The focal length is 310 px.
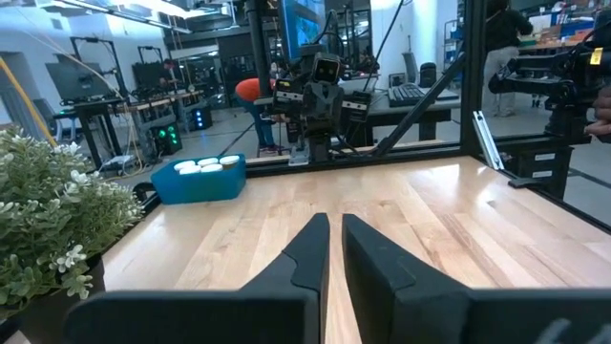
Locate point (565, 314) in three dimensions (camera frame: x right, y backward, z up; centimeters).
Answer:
(3.0, -3.6, -1.6)

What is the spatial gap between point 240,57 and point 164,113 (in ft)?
4.28

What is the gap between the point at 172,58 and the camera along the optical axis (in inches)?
167.59

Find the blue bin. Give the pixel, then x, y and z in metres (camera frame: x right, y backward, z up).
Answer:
(199, 180), at (-0.225, -0.639, -0.011)

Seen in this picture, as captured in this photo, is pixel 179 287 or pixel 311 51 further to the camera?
pixel 311 51

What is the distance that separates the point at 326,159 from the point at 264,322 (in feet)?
2.43

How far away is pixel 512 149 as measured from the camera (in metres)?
0.73

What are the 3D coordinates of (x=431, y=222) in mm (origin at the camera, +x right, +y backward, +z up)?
(190, -472, -73)

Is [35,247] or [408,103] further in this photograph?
[408,103]

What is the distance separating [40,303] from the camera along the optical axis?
27.1cm

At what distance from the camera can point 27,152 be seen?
259 millimetres

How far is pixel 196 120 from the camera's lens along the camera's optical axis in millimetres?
4413

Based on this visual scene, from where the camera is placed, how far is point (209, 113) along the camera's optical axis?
4.45 metres

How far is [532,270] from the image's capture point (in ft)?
1.13

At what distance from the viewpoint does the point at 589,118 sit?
2.189 ft

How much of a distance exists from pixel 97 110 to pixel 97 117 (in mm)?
142

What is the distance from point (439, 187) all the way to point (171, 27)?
4.58 meters

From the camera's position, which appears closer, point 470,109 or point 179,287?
point 179,287
